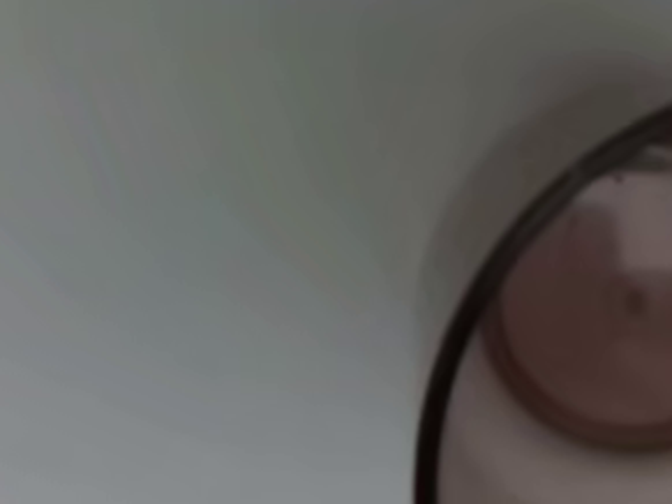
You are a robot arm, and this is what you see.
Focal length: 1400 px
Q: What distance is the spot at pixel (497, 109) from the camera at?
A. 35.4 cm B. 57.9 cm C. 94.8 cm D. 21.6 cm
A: D
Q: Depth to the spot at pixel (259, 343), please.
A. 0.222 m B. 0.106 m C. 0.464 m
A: A
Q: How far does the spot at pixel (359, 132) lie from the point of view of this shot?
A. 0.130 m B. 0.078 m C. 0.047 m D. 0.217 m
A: D
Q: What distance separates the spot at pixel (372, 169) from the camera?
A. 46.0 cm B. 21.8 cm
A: B
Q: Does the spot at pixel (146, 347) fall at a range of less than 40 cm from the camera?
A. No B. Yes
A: B
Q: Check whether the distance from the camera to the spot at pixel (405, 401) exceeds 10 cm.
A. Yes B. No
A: A
